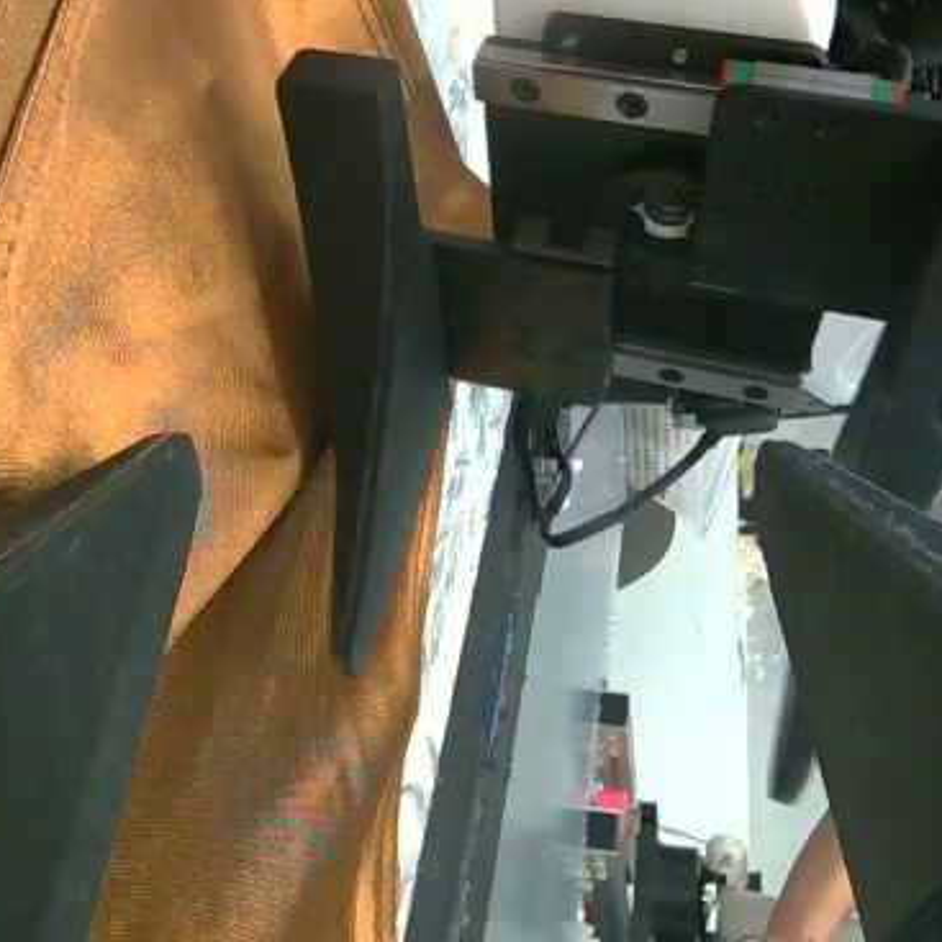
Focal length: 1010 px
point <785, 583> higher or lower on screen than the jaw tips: lower
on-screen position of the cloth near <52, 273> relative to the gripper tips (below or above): above
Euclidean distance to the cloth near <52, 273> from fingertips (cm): 6.4
